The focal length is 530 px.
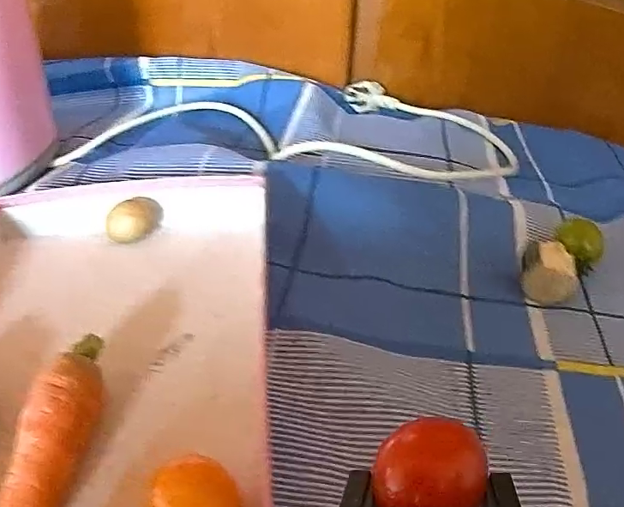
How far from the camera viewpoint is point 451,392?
223mm

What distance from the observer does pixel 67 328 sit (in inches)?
9.74

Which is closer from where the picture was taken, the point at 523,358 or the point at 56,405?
the point at 56,405

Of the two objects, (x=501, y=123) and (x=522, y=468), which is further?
(x=501, y=123)

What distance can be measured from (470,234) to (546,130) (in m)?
0.22

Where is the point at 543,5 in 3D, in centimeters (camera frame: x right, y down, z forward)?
(19.9, -24.4, 42.5)

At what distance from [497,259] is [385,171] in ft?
0.32

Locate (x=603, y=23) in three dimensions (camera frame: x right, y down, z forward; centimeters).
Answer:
(26.2, -23.7, 42.0)

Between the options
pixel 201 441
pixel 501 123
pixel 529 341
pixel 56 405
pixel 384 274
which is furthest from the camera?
pixel 501 123

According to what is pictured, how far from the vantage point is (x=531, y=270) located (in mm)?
270

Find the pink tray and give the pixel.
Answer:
(259, 299)

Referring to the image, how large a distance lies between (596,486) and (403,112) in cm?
37.9

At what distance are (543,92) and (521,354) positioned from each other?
13.25 inches

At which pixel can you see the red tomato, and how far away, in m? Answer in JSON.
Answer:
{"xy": [429, 473], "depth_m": 0.098}

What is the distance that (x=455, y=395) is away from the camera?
221mm

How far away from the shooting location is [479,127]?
0.44m

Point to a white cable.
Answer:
[407, 168]

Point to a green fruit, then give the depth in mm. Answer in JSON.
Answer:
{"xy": [579, 239], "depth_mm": 293}

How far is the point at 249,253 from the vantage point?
29.5cm

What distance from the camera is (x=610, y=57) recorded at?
43.7 centimetres

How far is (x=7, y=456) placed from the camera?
7.26 inches
